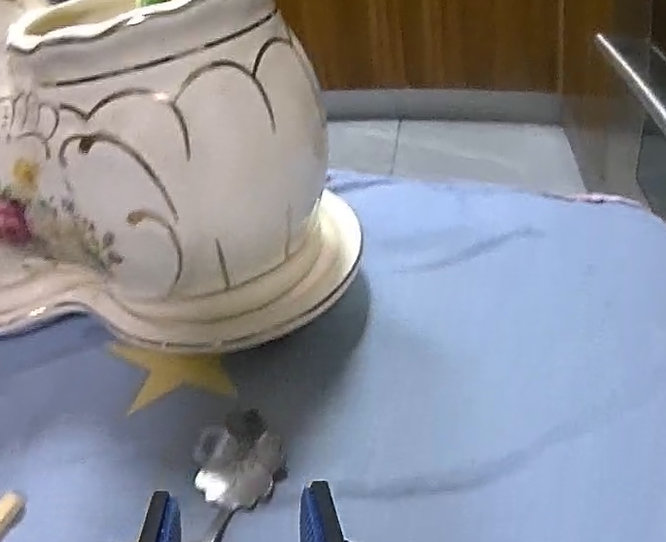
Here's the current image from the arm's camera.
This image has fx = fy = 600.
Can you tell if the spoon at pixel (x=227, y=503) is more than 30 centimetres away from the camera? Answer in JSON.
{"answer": false}
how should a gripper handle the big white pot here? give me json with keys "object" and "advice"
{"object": "white pot", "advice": "grip gently and keep it upright, since it looks like glazed ceramic and could chip or break"}
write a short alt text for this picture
gripper approaching a shiny flower-shaped utensil
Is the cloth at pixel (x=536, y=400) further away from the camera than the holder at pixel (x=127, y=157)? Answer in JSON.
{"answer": true}
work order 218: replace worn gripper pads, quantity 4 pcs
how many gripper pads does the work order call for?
4 pcs
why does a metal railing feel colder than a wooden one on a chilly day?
metal conducts heat away from your hand faster than wood does.
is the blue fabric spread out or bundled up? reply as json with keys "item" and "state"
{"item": "blue fabric", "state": "spread out, with a few creases"}
